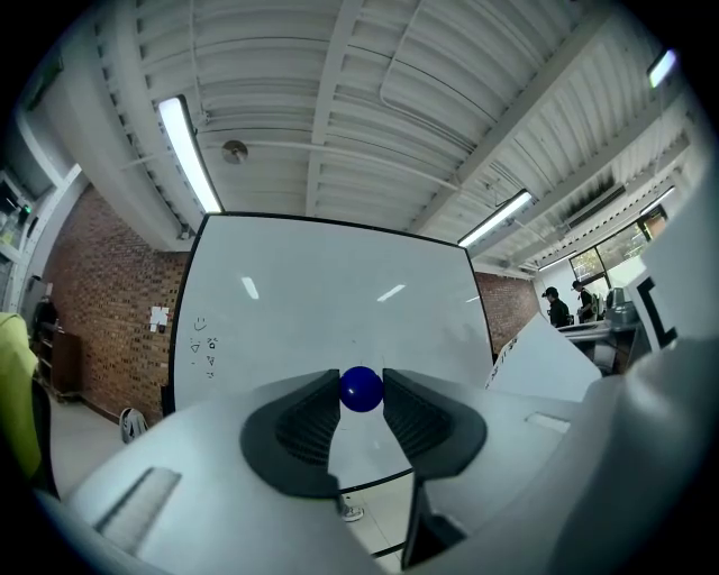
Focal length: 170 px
What's the range from the camera to point (310, 203), in metres? Answer: Estimated at 1.72 metres.
i need the depth for point (476, 212)
Give it in metres. Answer: I'd say 2.01 metres.
the depth at point (412, 216), in metres? Answer: 2.14 metres or so.
What's the distance from my viewpoint to point (480, 258), in metres? Answer: I'd estimate 3.25 metres.
Work out how far point (362, 237) is from the camera's viewpoint. Give it in metres. Answer: The depth is 0.60 metres.
Depth comparison between point (383, 365) and point (292, 210): which is farther? Answer: The more distant is point (292, 210).
